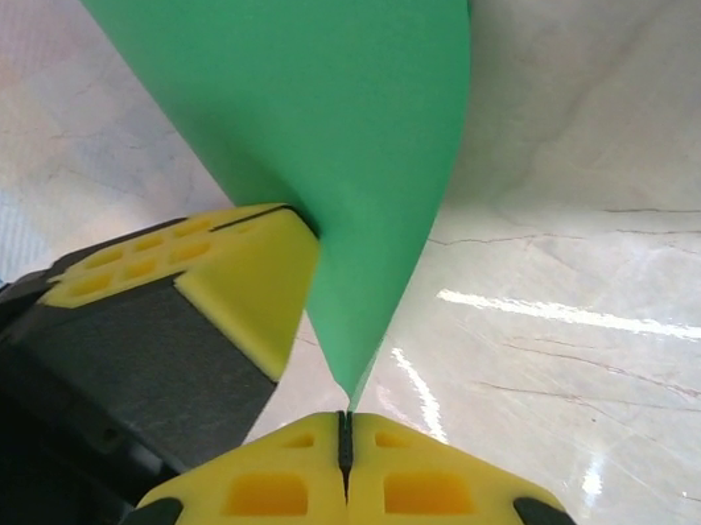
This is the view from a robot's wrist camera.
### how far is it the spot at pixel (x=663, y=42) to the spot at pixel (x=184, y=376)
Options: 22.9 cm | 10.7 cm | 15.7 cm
10.7 cm

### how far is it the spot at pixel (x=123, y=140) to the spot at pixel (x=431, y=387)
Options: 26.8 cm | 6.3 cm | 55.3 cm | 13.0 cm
13.0 cm

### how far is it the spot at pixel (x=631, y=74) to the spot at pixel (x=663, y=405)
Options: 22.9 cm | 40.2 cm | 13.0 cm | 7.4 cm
7.4 cm

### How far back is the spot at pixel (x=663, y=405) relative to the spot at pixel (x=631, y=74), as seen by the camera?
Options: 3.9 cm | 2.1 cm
3.9 cm

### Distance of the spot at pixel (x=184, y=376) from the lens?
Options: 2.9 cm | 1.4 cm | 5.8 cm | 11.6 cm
11.6 cm

